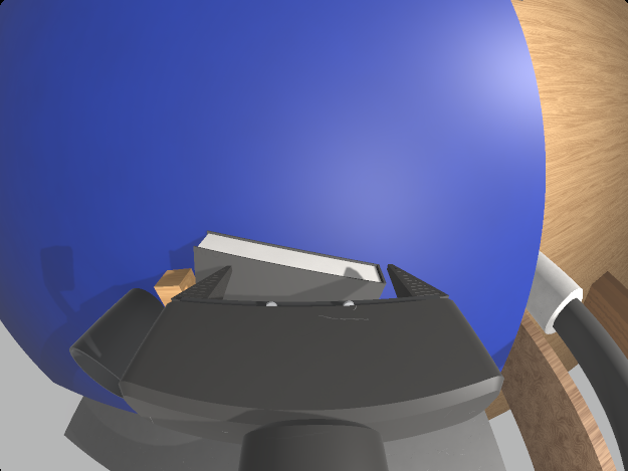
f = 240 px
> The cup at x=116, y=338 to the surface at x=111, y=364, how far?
I get 0.025 m.
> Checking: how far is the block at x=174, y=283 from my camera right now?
Roughly 0.172 m from the viewpoint.
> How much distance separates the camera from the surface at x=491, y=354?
0.262 m.
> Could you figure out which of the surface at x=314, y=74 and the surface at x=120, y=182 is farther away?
The surface at x=120, y=182 is the farther one.
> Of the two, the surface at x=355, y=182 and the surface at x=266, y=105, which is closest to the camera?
It looks like the surface at x=266, y=105 is nearer.
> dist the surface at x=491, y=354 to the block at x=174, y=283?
They're about 0.410 m apart.
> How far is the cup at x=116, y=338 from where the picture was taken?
0.142 m.
